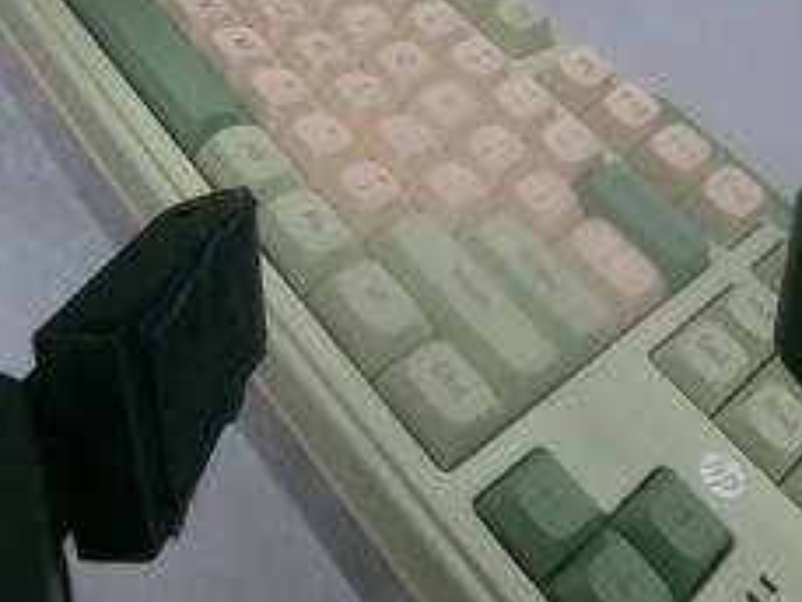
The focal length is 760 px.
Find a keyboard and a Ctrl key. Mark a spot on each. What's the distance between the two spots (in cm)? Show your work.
Keyboard: at (572, 446), depth ≈ 15.5 cm
Ctrl key: at (439, 397), depth ≈ 14.8 cm
Offset in the image plane ≈ 2.9 cm
Depth offset = 15.5 − 14.8 = 0.7 cm
Total distance = √(offset in the image plane² + depth offset²) = √(2.9² + 0.7²) = 3.0 cm
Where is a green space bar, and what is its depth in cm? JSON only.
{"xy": [169, 78], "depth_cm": 18.5}
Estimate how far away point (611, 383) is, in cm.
16.7
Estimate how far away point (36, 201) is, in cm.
18.4
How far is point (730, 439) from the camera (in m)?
0.167
